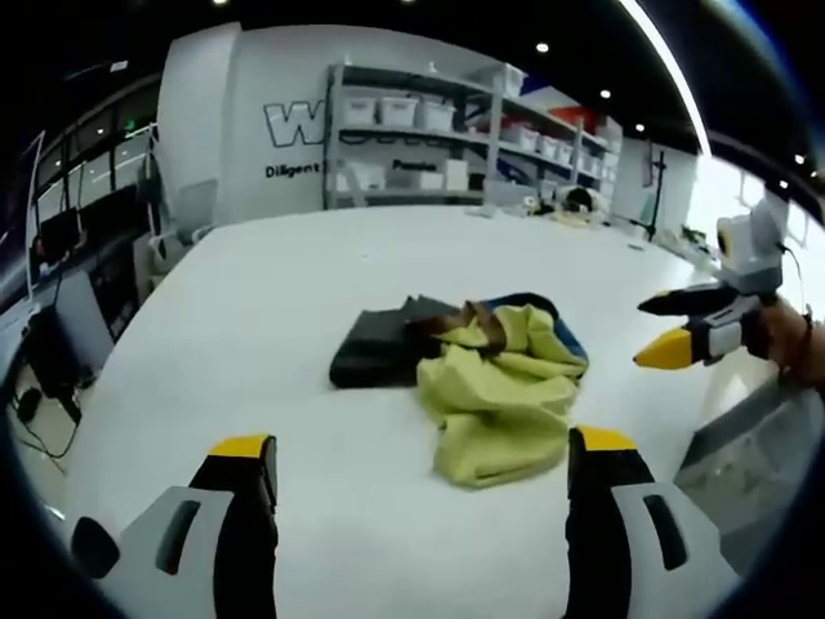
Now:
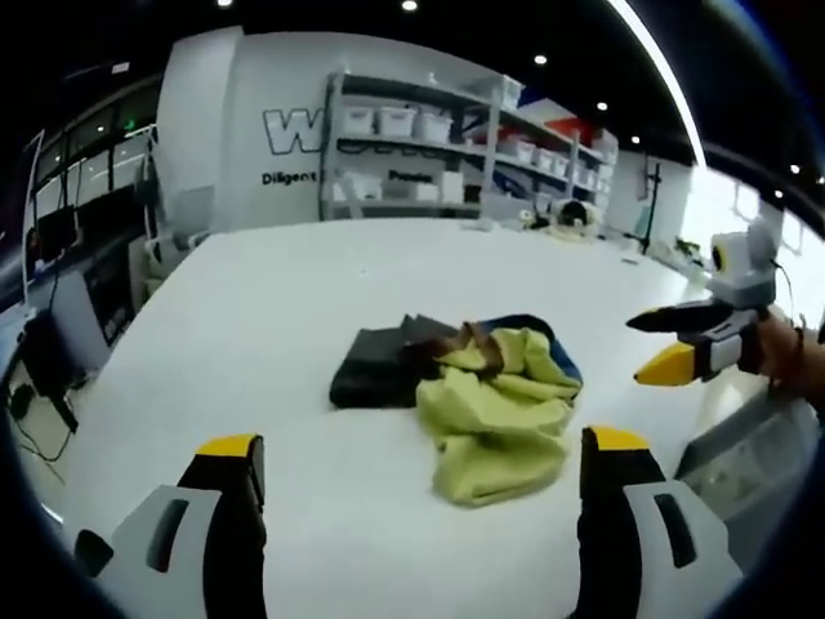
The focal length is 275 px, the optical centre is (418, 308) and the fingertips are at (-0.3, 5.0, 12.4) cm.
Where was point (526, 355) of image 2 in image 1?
[529, 332]
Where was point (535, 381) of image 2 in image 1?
[539, 358]
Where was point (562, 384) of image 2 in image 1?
[567, 363]
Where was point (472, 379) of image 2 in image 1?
[474, 357]
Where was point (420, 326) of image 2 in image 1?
[422, 307]
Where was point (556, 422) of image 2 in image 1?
[561, 400]
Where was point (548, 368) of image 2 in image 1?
[552, 345]
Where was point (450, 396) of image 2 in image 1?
[452, 374]
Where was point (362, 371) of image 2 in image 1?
[363, 350]
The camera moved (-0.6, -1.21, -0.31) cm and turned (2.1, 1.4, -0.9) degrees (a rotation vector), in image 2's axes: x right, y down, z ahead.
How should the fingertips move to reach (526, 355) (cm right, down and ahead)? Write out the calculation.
Match in image 1: (529, 332)
Lens distortion: too large to triangulate
Depth by eye ≈ 25.3 cm
Right of the camera ≈ 10.7 cm
Down from the camera ≈ 4.6 cm
Offset = (right, down, depth) - fingertips = (10.7, 4.6, 25.3) - (-0.3, 5.0, 12.4) = (11.0, -0.4, 12.9) cm
Is that point where the fingertips would close? no
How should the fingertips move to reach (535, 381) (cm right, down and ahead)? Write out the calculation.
Match in image 1: (539, 358)
Lens distortion: too large to triangulate
Depth by eye ≈ 25.2 cm
Right of the camera ≈ 11.8 cm
Down from the camera ≈ 7.3 cm
Offset = (right, down, depth) - fingertips = (11.8, 7.3, 25.2) - (-0.3, 5.0, 12.4) = (12.1, 2.3, 12.8) cm
Is that point where the fingertips would close? no
